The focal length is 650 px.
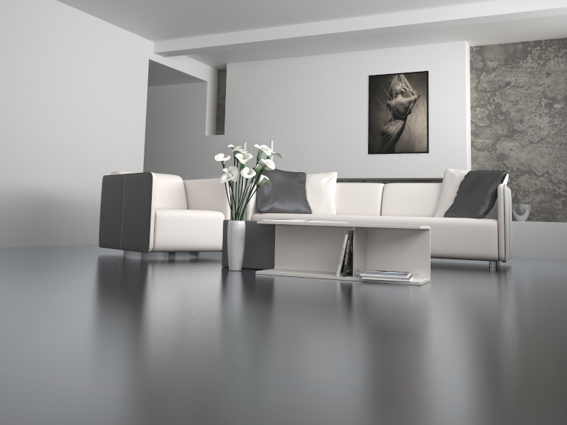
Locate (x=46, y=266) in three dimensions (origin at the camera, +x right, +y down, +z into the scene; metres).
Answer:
(-1.45, 0.33, 3.96)

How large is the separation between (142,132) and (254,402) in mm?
6875

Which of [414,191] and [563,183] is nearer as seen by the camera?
[414,191]

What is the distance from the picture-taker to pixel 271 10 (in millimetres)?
6571

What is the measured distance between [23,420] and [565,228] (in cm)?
700

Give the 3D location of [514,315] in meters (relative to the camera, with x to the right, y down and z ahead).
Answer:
(0.85, 0.37, 2.48)

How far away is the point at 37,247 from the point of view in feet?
20.0

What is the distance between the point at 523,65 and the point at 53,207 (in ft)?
18.1

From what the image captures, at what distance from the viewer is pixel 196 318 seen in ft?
7.00

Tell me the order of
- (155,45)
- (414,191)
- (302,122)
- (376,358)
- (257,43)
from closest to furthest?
(376,358)
(414,191)
(257,43)
(155,45)
(302,122)

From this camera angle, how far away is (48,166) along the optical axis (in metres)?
6.37

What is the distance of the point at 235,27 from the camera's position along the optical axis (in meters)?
7.19

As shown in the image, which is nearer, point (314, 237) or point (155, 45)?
point (314, 237)

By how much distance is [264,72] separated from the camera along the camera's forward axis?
8.69 metres

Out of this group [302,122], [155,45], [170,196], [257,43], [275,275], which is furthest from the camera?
[302,122]

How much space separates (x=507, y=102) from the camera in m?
7.65

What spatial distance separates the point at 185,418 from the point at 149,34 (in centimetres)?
706

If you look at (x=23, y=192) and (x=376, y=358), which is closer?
(x=376, y=358)

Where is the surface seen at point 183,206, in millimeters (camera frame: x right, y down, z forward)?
(-881, -56, 5702)

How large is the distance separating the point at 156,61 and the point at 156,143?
1.74 metres

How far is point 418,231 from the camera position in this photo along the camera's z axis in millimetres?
3829

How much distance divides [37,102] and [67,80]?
1.62 ft

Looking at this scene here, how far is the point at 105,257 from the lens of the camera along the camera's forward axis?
16.2 ft
